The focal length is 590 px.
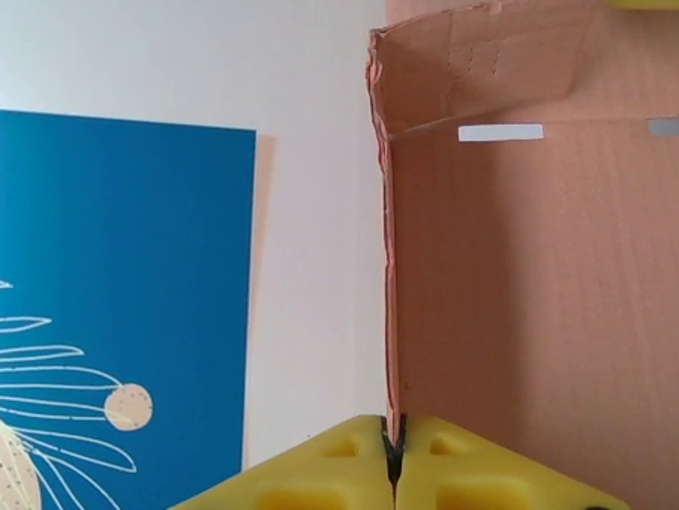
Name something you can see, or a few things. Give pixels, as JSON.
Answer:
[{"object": "paper box", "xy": [613, 323]}]

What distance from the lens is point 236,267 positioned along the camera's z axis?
1.636 feet

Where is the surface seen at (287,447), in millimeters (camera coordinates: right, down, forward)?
(-42, 158, 497)

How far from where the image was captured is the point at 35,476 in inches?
18.53

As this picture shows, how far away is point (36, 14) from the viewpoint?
19.07 inches

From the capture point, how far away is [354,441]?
0.083 metres

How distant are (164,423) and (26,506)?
0.112 meters

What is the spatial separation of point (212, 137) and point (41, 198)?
0.140 m

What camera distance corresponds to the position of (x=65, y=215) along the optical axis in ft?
1.581

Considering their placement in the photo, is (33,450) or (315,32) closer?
(33,450)

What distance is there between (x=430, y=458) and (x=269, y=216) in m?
0.435

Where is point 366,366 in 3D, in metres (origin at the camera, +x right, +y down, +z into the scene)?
(0.024, 0.095, 0.508)

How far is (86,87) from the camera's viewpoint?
19.20 inches

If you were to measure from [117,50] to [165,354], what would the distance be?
0.826 feet

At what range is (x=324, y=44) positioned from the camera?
51.6 cm

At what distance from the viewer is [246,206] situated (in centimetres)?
50.2
